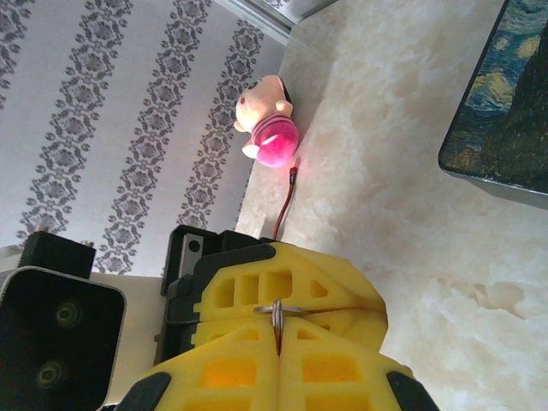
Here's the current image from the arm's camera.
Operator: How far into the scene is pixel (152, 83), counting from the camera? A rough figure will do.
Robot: Roughly 66 centimetres.
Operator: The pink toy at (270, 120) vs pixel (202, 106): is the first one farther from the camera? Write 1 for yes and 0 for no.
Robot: 0
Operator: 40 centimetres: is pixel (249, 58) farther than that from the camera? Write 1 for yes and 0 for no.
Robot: 1
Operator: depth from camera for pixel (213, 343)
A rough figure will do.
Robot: I'd say 8 centimetres.
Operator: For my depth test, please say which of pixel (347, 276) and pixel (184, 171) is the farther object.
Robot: Pixel (184, 171) lies farther out.
